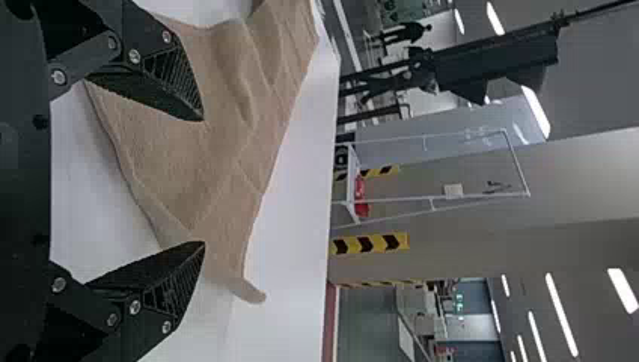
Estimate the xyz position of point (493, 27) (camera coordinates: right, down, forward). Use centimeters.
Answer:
(323.5, -290.1, 620.4)

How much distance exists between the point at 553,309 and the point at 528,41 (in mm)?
5504

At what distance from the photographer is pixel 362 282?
115.04 inches

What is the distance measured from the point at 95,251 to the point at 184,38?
24.0cm

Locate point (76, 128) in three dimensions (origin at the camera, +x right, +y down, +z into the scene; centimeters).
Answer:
(-18.5, -3.8, 24.2)

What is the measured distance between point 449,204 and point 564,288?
13.545 ft

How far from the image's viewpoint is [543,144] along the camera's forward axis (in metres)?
2.33

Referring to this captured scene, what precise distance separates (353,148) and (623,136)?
71.52 inches

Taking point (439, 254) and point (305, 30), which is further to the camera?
point (439, 254)

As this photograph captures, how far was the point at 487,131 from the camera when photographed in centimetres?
238.5

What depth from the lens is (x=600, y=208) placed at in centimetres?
193.9

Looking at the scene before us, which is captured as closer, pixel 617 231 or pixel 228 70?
pixel 228 70

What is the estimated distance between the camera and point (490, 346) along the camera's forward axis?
12.30m

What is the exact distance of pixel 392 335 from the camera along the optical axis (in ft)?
17.80

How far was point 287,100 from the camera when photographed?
1.959 feet

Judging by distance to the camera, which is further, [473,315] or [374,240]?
[473,315]

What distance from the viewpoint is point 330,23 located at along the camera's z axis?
4684mm
